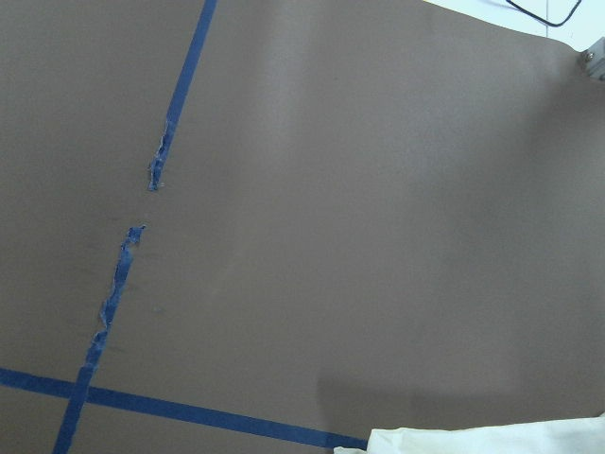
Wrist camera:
Camera-wise, the point at column 244, row 361 or the point at column 520, row 51, which is closer? Return JSON.
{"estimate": "point at column 244, row 361"}
From the point at column 244, row 361, how far is the point at column 520, row 51, in millimeters? Return JSON.
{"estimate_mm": 391}
What depth does the camera see the point at column 443, row 330 at, in millimeters? Return JSON.
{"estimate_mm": 338}
Is the point at column 159, row 432 or the point at column 16, row 54 the nearer one? Return JSON.
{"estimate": "point at column 159, row 432"}
Do you think the point at column 181, row 304 or the point at column 554, row 216 is closer to the camera? Return JSON.
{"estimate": "point at column 181, row 304"}
distance from the point at column 181, row 304 to the point at column 16, row 54, in millimeters? Return JSON.
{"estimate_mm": 230}
Please estimate how far the point at column 443, row 330 lies from the point at column 159, row 432. Use millimeters. Return JSON.
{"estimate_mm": 215}
